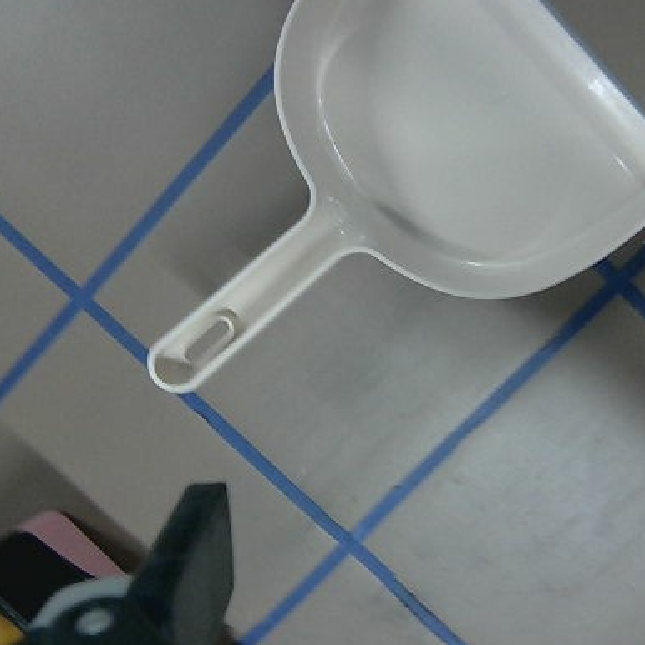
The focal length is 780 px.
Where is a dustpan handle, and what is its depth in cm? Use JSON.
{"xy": [191, 351], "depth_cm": 41.0}
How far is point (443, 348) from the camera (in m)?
0.48
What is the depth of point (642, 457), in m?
0.48
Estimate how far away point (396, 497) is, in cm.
49.9
